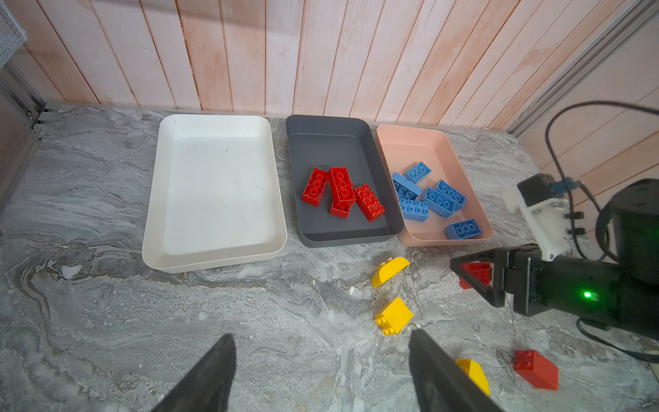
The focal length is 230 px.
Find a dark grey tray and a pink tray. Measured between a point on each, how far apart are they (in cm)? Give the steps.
Dark grey tray: pixel (328, 142), depth ≈ 51.4 cm
Pink tray: pixel (408, 146), depth ≈ 56.7 cm
Difference across the image ≈ 19.9 cm
Depth difference = 56.7 - 51.4 = 5.3 cm
Straight-line distance = sqrt(difference across the image^2 + depth difference^2) = sqrt(19.9^2 + 5.3^2) = 20.6 cm
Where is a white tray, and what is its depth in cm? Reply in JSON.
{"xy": [216, 222], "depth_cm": 37.3}
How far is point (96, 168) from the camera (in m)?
0.38
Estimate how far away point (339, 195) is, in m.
0.40
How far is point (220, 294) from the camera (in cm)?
32.7
